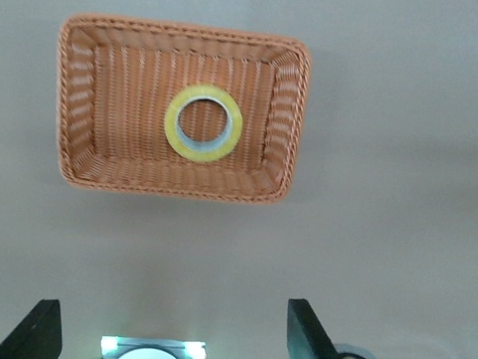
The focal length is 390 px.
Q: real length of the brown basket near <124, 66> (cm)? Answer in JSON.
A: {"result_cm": 34.0}
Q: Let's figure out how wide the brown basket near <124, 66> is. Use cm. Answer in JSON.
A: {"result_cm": 23.9}
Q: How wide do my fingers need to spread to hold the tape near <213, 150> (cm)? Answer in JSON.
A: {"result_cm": 11.2}
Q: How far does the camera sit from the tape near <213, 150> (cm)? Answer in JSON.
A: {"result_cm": 58.2}
